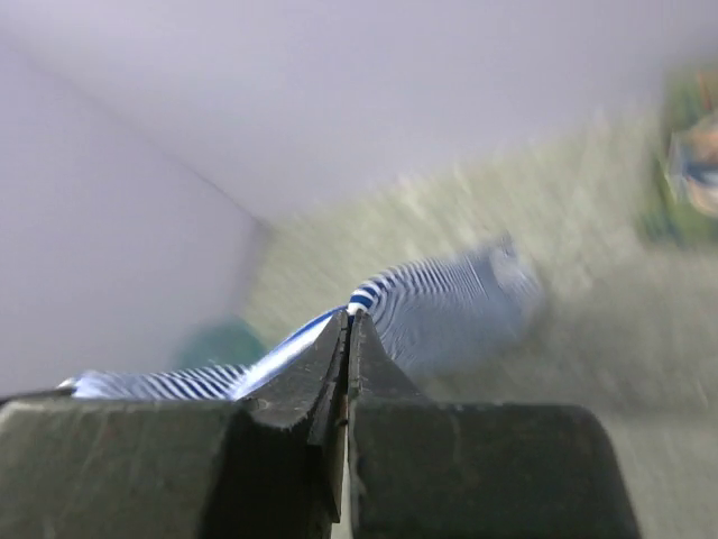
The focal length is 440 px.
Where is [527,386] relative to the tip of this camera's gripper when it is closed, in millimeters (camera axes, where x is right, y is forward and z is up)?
(208, 406, -133)

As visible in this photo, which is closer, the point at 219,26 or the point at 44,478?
the point at 44,478

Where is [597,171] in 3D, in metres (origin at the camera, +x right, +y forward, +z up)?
(0.338, 0.645, 0.141)

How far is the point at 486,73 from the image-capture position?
650 millimetres

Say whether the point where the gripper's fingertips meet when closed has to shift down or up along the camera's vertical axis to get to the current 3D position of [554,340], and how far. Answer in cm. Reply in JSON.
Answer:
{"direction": "down", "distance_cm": 7.6}

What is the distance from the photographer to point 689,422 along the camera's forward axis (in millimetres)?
441

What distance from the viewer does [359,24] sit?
61.8cm

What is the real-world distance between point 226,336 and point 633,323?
2.457 feet

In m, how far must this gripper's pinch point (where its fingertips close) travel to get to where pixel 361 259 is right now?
0.715

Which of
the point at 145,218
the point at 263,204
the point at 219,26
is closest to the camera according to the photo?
the point at 219,26

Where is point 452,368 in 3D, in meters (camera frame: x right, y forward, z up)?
(0.121, 0.628, -0.145)

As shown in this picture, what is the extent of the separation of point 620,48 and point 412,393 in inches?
26.50

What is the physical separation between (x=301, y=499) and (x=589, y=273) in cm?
60.0

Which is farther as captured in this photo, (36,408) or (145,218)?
(145,218)

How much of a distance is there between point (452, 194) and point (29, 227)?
0.751 m

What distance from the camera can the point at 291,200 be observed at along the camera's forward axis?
41.25 inches

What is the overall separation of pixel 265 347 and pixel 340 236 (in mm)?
276

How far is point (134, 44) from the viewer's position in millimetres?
727

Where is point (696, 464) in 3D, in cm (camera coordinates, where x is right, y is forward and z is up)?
(31.9, 42.3, -19.1)

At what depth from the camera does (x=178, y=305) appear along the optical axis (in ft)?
3.148

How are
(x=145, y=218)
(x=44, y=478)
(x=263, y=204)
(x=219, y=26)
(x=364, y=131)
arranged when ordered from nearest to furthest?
(x=44, y=478) < (x=219, y=26) < (x=364, y=131) < (x=145, y=218) < (x=263, y=204)

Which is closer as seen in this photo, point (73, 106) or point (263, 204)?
point (73, 106)

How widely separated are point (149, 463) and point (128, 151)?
1.048 metres

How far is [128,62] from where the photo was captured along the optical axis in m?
0.763

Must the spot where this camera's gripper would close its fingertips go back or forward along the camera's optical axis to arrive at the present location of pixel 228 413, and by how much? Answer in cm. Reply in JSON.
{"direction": "back", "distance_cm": 11.5}

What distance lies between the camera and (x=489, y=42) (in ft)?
1.987

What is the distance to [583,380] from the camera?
1.706 feet
